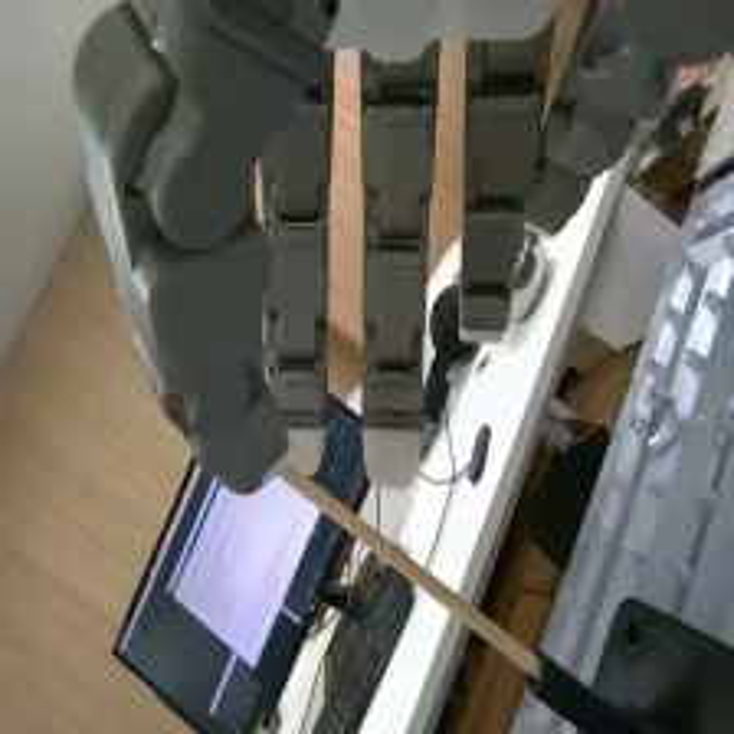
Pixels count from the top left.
(1) So how far away from us is the point at [93, 686] in this picture in centimeters? No need to be exact.
Solution: 225 cm
(2) Is it the case that the point at [119, 552] lies farther from the camera than the point at [444, 109]? Answer yes or no.
Solution: no
(3) What depth would a depth sensor at the camera report for the point at [591, 617] in centimeters? No need to be exact.
Solution: 21 cm
